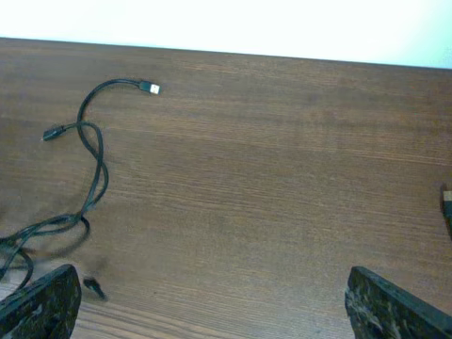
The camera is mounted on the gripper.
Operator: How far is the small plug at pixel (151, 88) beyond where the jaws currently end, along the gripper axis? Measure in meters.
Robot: About 0.404m, forward only.
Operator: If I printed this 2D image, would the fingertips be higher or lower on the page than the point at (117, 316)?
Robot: The fingertips are higher in the 2D image.
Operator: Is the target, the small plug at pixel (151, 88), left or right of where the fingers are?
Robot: Easy: left.
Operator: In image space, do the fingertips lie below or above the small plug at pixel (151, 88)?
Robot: The fingertips appear below the small plug at pixel (151, 88) in the photo.
